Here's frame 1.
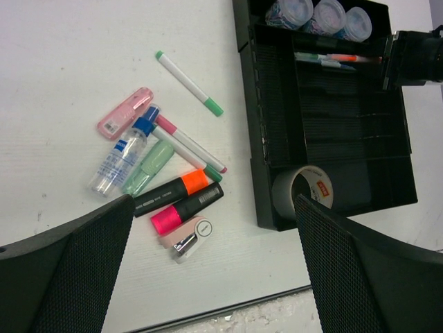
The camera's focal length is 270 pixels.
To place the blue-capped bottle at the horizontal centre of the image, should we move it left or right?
right
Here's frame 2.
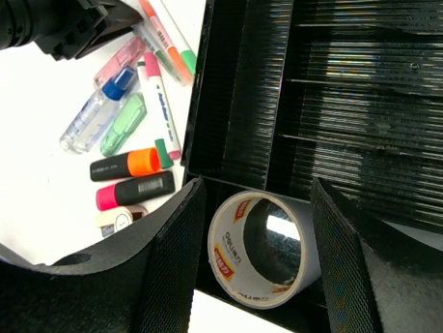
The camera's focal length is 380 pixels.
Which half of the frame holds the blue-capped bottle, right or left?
left
